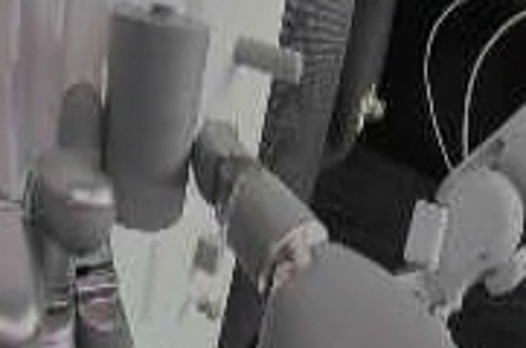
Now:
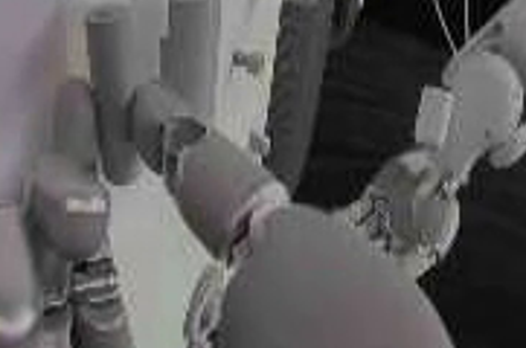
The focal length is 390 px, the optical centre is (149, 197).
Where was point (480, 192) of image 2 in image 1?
[472, 324]
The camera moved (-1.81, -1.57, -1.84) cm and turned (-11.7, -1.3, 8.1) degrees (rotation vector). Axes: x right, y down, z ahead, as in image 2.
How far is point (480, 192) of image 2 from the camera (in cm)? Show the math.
Match in image 1: (472, 324)
Lens distortion: too large to triangulate
Depth ≈ 113.7 cm
